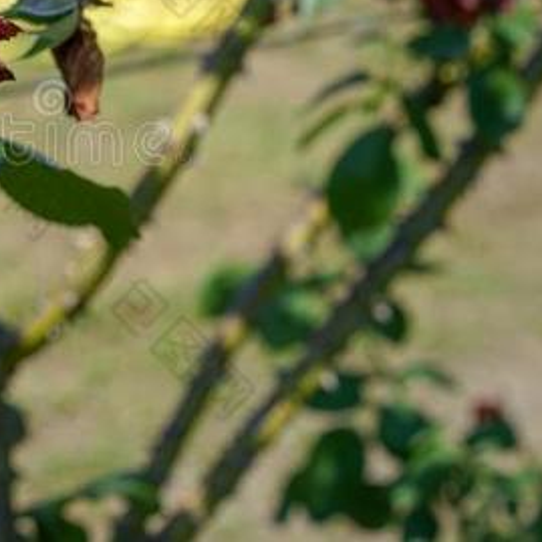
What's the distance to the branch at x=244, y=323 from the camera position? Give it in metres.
Estimated at 0.933 metres.
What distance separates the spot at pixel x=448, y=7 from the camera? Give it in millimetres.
Looks like 950 millimetres.
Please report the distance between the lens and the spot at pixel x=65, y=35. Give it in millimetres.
630 millimetres.
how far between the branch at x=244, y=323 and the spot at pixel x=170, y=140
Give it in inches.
Somewhere around 5.3 inches.
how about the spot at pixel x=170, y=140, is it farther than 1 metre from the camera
no
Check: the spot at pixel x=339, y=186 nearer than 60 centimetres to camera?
no
